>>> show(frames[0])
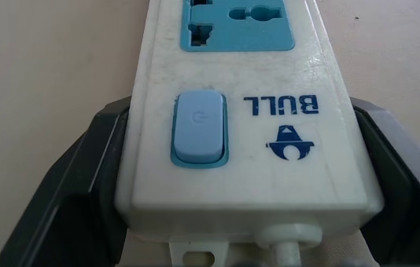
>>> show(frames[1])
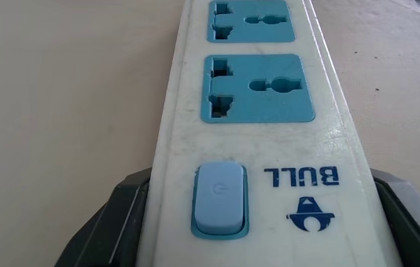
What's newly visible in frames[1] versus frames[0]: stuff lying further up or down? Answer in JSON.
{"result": "up"}
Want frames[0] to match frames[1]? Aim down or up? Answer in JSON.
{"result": "up"}
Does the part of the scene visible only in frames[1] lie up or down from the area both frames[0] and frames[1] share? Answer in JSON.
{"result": "up"}
